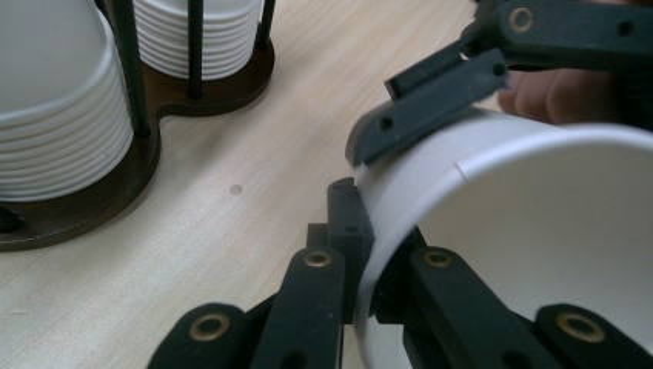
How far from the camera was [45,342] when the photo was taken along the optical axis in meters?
0.127

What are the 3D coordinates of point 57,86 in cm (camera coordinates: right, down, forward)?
(-8.6, -3.1, 10.6)

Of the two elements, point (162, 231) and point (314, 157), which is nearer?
point (162, 231)

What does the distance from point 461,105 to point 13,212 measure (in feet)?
0.541

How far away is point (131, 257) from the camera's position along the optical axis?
151 mm

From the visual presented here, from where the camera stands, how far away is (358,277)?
7.5 cm

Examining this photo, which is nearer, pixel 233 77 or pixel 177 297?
pixel 177 297

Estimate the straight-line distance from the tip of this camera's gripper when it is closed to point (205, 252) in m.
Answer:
0.088

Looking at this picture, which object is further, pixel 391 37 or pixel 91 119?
pixel 391 37

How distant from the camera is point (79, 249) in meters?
0.145

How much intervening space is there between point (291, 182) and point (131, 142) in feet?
0.279

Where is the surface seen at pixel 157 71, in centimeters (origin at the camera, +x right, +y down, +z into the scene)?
(-9.6, -6.4, 18.8)

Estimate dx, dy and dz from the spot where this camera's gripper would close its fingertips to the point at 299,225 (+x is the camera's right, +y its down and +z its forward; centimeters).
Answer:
(-2.5, 1.5, 7.3)

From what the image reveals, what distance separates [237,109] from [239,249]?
0.091 metres

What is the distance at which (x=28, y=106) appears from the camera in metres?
0.103

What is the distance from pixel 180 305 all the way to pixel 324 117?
0.144m

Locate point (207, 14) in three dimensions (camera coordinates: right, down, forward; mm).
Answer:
(-58, -83, 161)

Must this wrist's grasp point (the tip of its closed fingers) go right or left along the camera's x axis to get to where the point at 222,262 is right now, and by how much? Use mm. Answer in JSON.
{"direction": "left", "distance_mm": 60}

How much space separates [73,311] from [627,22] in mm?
201

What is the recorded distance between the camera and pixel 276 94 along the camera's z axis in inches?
8.93

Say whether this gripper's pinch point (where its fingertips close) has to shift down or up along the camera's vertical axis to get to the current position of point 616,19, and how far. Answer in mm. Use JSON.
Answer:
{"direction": "up", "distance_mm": 44}

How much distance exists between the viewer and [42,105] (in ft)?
0.345

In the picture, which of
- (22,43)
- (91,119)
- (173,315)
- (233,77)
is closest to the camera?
(22,43)

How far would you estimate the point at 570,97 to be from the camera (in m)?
0.116

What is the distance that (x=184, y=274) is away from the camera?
0.155m

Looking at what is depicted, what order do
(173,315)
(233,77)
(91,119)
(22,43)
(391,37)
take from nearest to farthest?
1. (22,43)
2. (91,119)
3. (173,315)
4. (233,77)
5. (391,37)

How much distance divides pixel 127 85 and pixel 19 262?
0.085 meters
